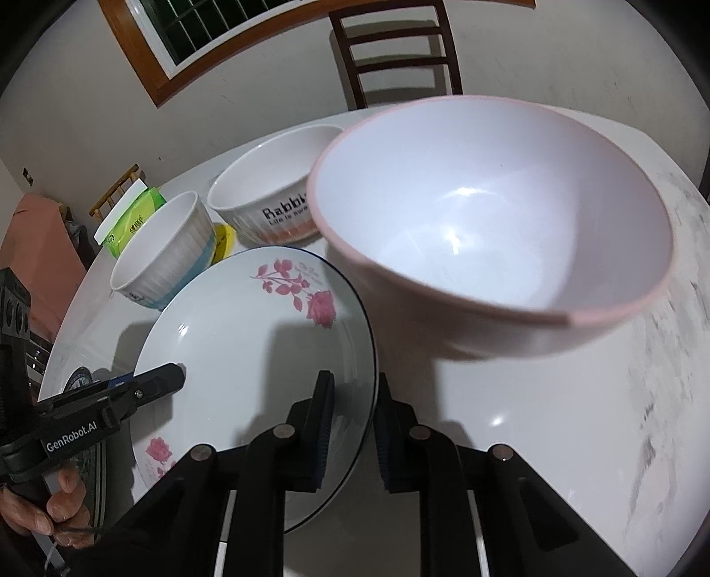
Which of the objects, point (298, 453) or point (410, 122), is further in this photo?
point (410, 122)

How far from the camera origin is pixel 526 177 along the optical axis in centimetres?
12.6

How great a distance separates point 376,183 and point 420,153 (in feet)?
0.12

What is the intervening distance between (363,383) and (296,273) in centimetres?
7.9

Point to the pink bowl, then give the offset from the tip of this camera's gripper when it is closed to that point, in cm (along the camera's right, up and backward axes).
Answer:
(488, 222), offset (8.6, 9.0, -2.1)

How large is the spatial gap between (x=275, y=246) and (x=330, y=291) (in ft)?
0.17

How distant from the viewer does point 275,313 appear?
0.540ft

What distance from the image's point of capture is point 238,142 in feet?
3.08

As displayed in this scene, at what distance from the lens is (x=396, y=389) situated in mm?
127

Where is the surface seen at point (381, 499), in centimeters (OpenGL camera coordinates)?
(1.4, -8.6, -10.0)

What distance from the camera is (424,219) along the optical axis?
0.15 metres

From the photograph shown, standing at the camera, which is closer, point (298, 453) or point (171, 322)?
point (298, 453)

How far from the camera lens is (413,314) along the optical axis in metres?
0.07

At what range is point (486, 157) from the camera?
131 millimetres

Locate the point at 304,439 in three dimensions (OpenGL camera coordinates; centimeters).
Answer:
(-1.4, -4.0, -7.5)

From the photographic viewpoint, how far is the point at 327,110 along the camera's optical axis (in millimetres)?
822

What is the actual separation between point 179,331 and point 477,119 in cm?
24.1

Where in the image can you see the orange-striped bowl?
(266, 187)

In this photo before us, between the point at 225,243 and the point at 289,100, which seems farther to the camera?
the point at 289,100
